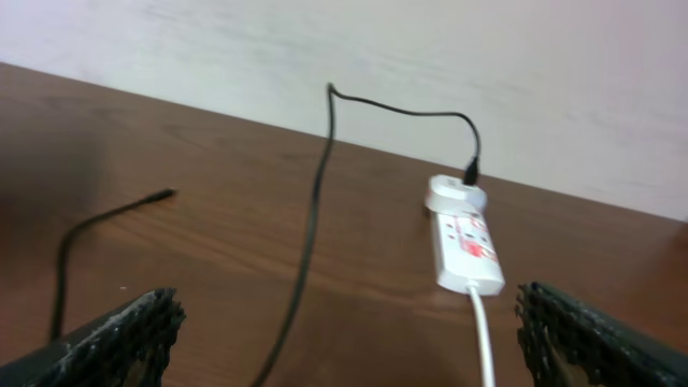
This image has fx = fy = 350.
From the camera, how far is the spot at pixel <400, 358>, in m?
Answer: 0.272
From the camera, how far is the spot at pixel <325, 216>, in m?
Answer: 0.416
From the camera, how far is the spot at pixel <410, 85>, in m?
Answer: 0.565
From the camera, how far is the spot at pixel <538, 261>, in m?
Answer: 0.416
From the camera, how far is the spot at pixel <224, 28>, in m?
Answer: 0.557
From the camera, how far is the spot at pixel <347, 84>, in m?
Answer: 0.577
